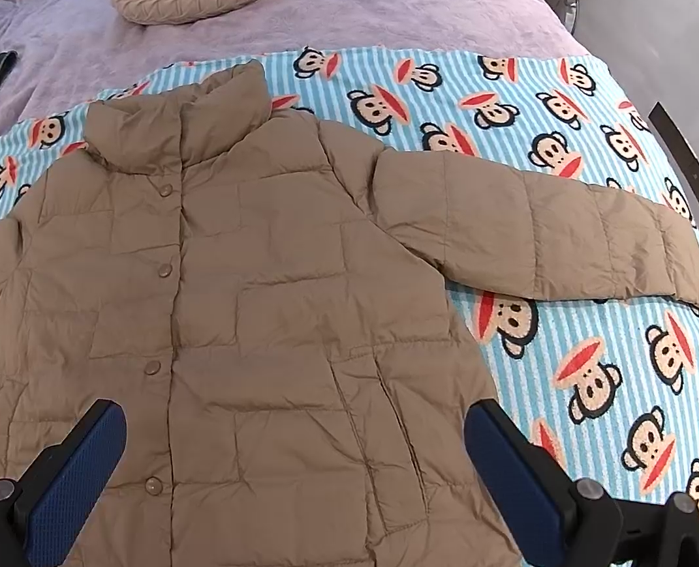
the camera and the surface at (262, 4) less than 900 mm apart? True or false?
Answer:
True.
From this vantage point, how far off is the surface at (144, 274)?
Answer:
357 mm.
Give me the range from the camera to the surface at (256, 228).
Answer:
383 mm.
From the camera, how far is the surface at (64, 38)?
Answer:
599 mm.
What's the distance between the surface at (105, 158) and the surface at (144, 274)?
Answer:
174 mm.
